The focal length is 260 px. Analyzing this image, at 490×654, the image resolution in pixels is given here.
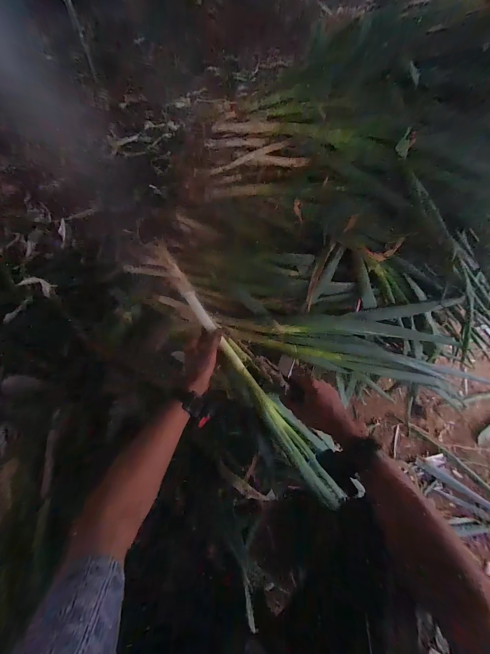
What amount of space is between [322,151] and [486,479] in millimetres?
1156

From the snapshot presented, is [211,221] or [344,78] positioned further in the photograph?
[211,221]

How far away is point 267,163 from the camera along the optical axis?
2.491ft

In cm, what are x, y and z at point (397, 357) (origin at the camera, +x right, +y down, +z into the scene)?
(41.2, 8.3, 69.7)

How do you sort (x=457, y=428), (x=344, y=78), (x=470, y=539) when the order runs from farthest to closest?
(x=457, y=428) → (x=470, y=539) → (x=344, y=78)

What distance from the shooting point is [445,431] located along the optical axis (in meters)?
0.940

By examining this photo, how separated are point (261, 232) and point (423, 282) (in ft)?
1.537

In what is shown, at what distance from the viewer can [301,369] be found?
709 millimetres

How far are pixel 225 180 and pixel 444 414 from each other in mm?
1130

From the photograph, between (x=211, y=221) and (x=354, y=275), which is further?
(x=211, y=221)

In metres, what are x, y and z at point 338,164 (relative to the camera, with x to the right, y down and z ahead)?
(0.243, -0.421, 0.667)

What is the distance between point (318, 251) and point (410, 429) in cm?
71.9

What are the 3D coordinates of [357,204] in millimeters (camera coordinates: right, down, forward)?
(292, -317, 668)

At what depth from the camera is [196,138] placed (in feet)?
2.647

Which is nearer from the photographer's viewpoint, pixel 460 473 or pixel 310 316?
pixel 310 316

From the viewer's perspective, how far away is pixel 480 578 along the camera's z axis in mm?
752

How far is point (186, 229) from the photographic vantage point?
0.850 metres

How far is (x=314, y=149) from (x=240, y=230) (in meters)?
0.293

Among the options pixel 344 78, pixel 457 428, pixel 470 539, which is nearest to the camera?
pixel 344 78

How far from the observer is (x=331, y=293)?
688 millimetres

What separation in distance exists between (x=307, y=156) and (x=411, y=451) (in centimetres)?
100.8

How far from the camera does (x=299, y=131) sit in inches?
27.57

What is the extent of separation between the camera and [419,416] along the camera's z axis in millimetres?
929
